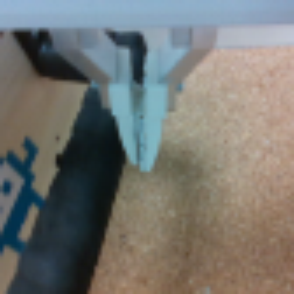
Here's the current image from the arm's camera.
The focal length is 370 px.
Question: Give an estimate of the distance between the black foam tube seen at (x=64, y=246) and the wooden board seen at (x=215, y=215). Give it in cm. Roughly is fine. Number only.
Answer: 18

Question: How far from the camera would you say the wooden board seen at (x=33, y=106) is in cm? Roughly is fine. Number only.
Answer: 25

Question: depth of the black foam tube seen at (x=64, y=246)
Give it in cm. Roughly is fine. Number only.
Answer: 16

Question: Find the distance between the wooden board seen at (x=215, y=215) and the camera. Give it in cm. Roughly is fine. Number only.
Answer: 31

